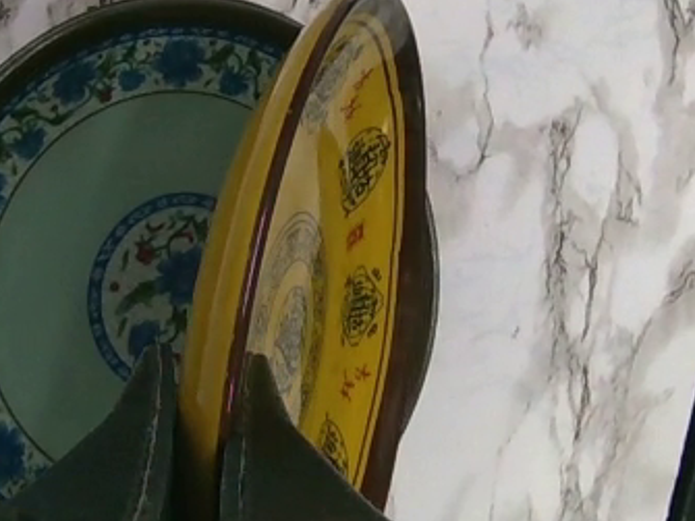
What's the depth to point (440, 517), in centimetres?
About 30.2 centimetres.
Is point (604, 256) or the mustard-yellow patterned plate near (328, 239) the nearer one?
The mustard-yellow patterned plate near (328, 239) is nearer the lens.
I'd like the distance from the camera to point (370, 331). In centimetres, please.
Depth: 22.7 centimetres.
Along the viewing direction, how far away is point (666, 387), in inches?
Maybe 14.3 inches.
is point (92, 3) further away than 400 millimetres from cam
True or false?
False.
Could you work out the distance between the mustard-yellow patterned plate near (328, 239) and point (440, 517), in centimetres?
About 14.0 centimetres.
